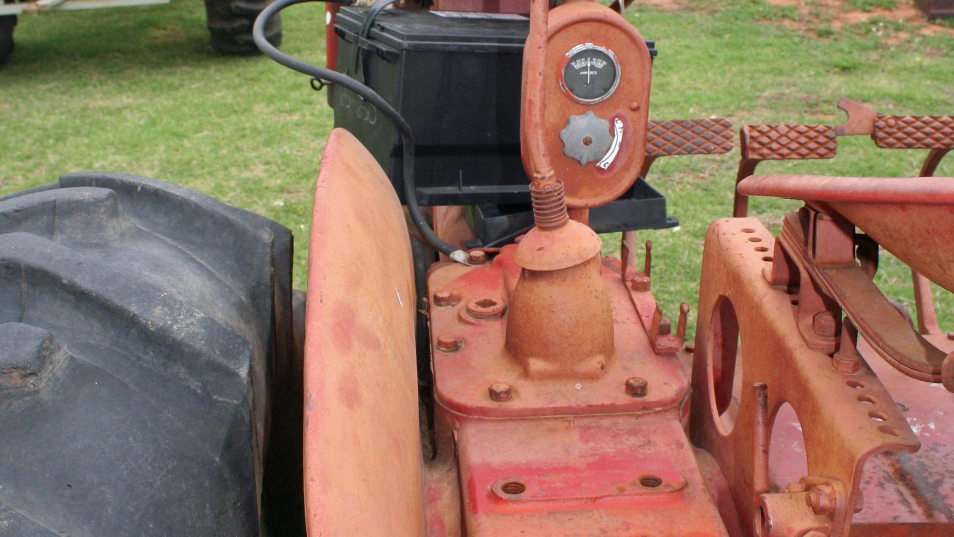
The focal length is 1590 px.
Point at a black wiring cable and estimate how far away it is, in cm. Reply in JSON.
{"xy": [357, 91], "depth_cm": 146.1}
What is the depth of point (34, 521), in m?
1.04
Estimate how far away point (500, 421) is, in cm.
129.9
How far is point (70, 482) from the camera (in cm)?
106.7
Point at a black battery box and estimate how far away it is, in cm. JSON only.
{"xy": [455, 112], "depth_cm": 150.5}
